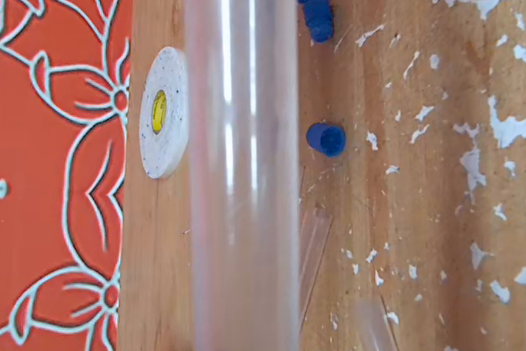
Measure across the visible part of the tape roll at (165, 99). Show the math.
Physical span: about 12.3 cm
Edge pixels: (163, 48), (163, 176)
Span in pixels = 176 - 48 = 128 px
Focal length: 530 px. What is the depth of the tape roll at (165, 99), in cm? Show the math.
Distance = focal length * physical span / span in pixels = 530 * 12.3 / 128 = 50.9 cm
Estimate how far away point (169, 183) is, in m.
0.510
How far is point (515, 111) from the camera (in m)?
0.199
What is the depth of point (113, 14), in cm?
71.3
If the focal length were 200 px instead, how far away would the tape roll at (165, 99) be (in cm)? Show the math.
Distance = focal length * physical span / span in pixels = 200 * 12.3 / 128 = 19.2 cm
